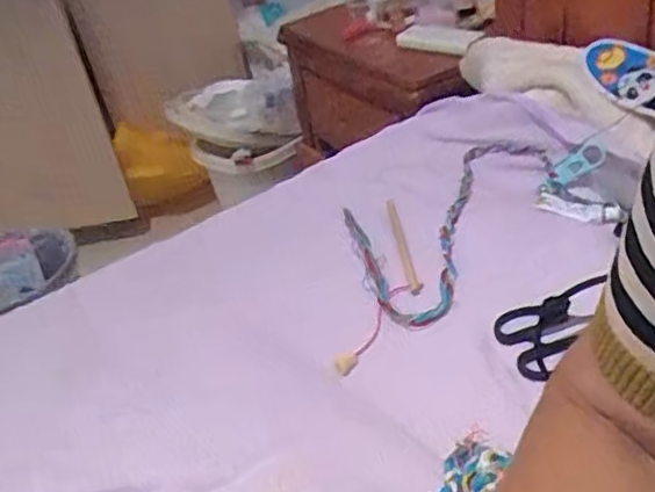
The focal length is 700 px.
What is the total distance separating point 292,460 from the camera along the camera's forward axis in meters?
0.514

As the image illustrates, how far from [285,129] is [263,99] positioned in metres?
0.085

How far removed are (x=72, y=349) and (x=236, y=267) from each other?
19.1 cm

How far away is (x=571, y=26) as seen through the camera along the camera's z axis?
92.0 centimetres

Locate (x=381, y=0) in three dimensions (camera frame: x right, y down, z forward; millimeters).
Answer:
(101, -461, 1311)

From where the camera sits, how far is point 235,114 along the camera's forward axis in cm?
146.4

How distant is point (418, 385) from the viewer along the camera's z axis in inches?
21.86

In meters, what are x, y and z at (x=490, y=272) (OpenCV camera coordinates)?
(0.149, 0.024, 0.637)

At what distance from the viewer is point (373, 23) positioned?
133.3 cm

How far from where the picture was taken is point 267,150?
1497 mm

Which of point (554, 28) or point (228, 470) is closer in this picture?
point (228, 470)

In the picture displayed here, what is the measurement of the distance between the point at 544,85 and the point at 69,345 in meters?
0.604

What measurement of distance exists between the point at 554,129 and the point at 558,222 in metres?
0.149

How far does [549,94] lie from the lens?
0.804 meters

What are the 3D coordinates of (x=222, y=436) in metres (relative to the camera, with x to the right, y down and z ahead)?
(-0.081, 0.148, 0.541)

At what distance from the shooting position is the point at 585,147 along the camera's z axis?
74.0 centimetres

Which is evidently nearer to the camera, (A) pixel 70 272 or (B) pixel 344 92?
(A) pixel 70 272

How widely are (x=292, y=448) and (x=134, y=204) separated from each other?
52.59 inches

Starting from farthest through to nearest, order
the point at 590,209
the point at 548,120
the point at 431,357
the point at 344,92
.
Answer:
the point at 344,92 → the point at 548,120 → the point at 590,209 → the point at 431,357

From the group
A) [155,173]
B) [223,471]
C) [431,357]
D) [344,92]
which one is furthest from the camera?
[155,173]

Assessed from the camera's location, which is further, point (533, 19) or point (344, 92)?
point (344, 92)

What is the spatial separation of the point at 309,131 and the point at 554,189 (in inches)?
34.92

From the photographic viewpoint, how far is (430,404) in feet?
1.787
